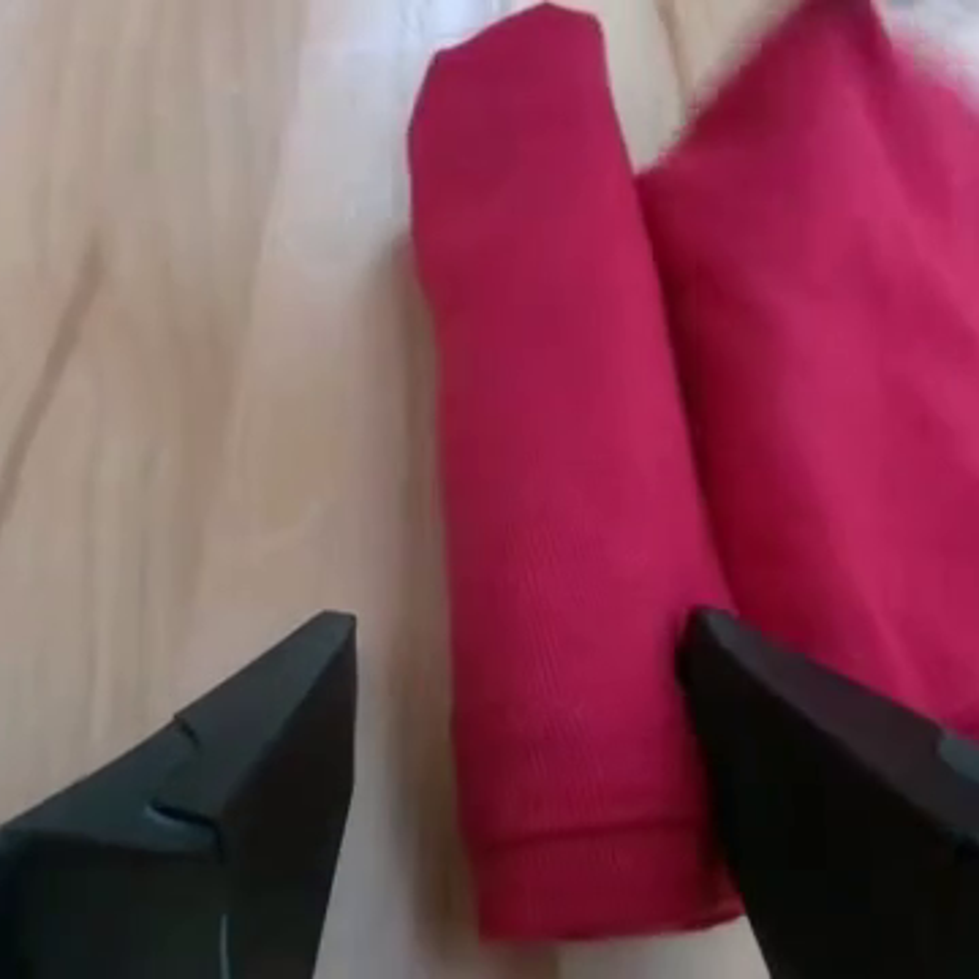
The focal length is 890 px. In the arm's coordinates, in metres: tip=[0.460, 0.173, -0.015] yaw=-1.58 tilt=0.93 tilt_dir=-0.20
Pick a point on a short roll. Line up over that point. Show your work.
Short roll: pixel (547, 466)
Spot straight below the gripper: (524, 640)
Offset right in the image ≈ -0.001 m
Offset up in the image ≈ 0.017 m
Image right, in the arm's axes = (cos(yaw), sin(yaw)) = (cos(-1.58), sin(-1.58)) = (-0.009, -1.000)
Image up, in the arm's axes = (-sin(yaw), cos(yaw)) = (1.000, -0.009)
Move = offset right × image right + offset up × image up = -0.001 × (-0.009, -1.000) + 0.017 × (1.000, -0.009) = (0.017, 0.001) m
Target = tip + move = (0.460, 0.173) + (0.017, 0.001) = (0.477, 0.174) m
Length of the move = √(0.017² + 0.001²) = 0.017 m
Lined up to begin with (within 0.02 m)? 0.017 < 0.02, so yes
